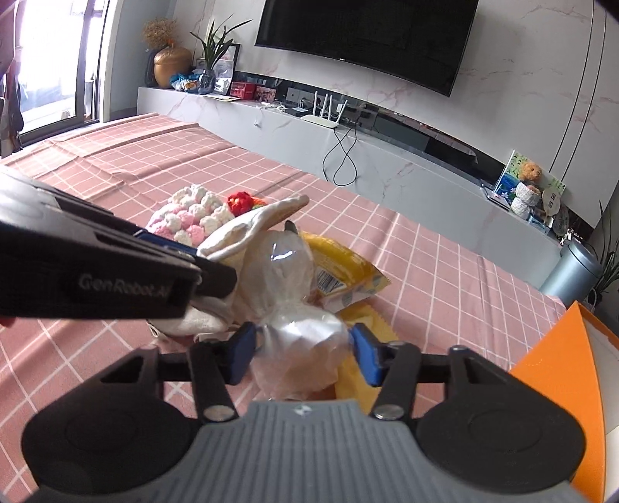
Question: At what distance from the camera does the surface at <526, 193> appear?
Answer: 1.11 m

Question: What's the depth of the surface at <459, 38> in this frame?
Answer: 0.94 m

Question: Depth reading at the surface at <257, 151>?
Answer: 1.60 m

